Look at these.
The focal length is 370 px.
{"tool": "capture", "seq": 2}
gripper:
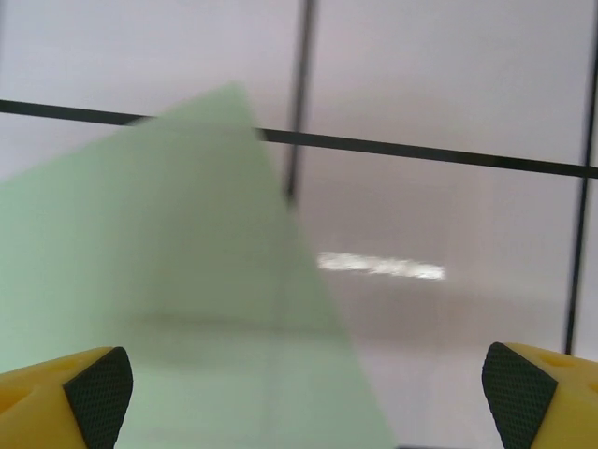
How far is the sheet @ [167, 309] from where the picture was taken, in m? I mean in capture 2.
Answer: 0.118 m.
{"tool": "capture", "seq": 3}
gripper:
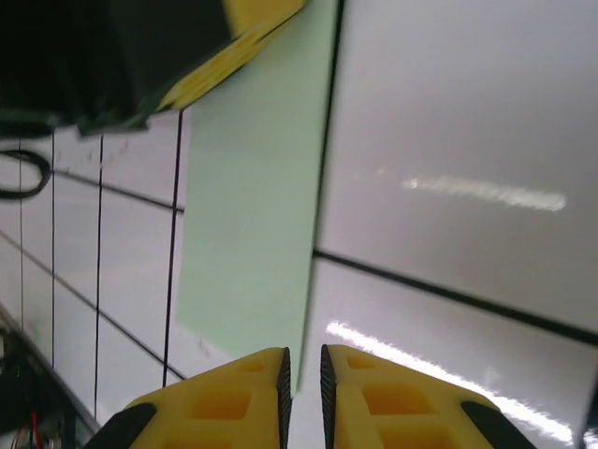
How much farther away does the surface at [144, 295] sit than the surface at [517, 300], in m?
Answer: 0.137 m.
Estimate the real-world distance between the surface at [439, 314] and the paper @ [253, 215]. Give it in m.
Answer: 0.092 m.
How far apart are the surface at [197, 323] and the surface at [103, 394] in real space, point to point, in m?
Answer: 0.160 m.
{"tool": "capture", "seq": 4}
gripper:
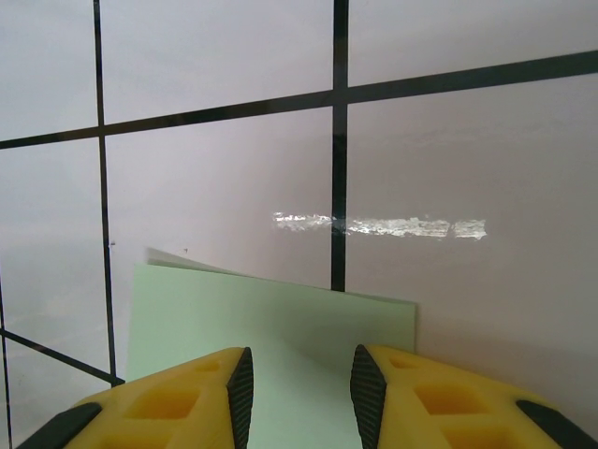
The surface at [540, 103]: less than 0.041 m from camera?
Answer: No.
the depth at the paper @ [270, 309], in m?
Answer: 0.106 m.
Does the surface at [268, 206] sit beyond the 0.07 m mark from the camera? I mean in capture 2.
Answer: Yes.
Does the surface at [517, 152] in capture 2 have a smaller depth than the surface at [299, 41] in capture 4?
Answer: No.
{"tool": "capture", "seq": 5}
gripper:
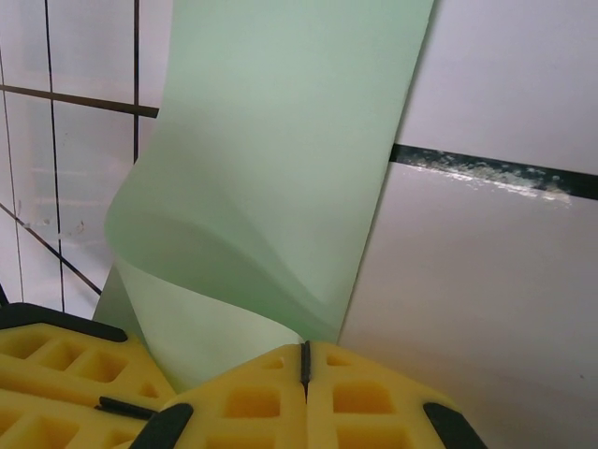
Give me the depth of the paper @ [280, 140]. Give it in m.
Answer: 0.103 m.
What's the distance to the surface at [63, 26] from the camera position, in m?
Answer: 0.188 m.
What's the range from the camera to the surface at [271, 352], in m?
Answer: 0.083 m.
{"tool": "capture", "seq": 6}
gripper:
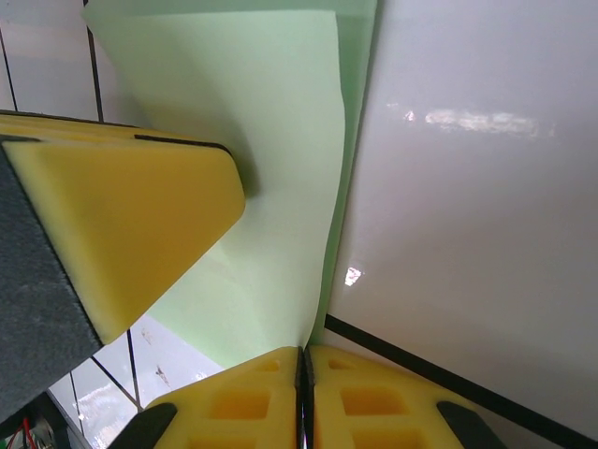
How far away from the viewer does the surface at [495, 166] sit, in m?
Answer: 0.056 m.
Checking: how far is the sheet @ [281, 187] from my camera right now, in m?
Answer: 0.086 m.
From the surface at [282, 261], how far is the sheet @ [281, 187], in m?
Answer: 0.018 m.
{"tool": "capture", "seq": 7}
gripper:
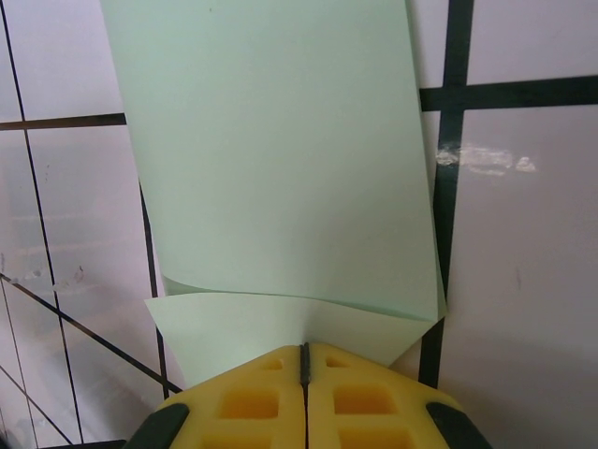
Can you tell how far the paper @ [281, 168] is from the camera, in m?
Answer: 0.088 m.
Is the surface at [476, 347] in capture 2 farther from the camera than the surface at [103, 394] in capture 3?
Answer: No.
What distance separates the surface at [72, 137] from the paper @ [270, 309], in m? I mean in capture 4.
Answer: 0.114 m.
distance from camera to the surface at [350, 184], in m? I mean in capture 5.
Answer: 0.090 m.
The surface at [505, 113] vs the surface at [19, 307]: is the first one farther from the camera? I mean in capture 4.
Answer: No.
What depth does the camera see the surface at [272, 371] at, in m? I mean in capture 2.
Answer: 0.120 m.
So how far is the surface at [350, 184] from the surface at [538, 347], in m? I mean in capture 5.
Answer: 0.051 m.
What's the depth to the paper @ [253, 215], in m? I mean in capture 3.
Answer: 0.174 m.
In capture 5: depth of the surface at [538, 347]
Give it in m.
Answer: 0.068 m.
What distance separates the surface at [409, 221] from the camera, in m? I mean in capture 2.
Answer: 0.123 m.
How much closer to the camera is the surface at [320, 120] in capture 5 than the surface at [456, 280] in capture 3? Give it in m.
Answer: 0.024 m.
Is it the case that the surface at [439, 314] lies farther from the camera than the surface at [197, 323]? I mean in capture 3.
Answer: No.
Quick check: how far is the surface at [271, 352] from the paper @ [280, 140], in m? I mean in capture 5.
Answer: 0.056 m.
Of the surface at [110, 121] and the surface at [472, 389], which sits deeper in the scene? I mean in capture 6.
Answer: The surface at [110, 121].
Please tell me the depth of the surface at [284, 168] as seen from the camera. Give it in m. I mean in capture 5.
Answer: 0.103 m.
